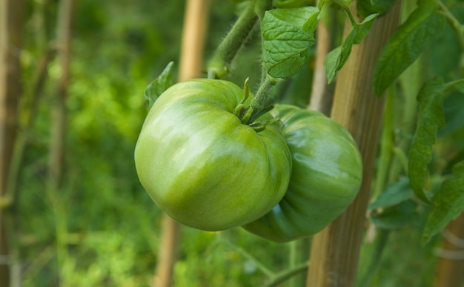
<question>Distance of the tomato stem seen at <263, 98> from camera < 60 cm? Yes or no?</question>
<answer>Yes</answer>
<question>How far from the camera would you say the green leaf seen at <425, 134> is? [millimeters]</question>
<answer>462 mm</answer>
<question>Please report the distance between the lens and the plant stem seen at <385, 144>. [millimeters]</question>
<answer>602 mm</answer>
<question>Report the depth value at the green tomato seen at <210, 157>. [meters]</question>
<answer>0.407 m</answer>
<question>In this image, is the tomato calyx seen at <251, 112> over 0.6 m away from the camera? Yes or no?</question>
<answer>No</answer>
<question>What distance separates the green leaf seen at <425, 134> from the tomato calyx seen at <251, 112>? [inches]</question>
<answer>4.1 in</answer>
